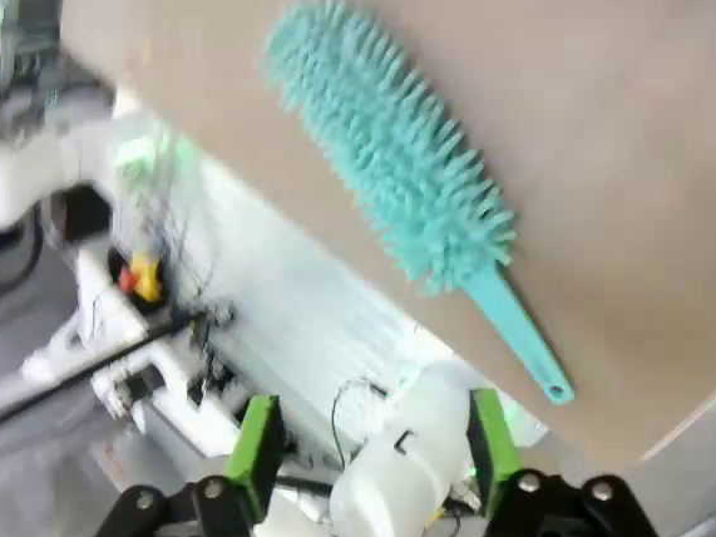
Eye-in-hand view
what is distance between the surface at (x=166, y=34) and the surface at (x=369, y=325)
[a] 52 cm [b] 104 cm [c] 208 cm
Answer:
[a] 52 cm
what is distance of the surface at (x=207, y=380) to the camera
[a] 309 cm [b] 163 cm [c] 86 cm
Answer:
[c] 86 cm
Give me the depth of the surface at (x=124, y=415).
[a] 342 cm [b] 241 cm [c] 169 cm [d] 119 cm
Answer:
[d] 119 cm
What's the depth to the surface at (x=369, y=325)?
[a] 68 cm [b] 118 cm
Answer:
[a] 68 cm
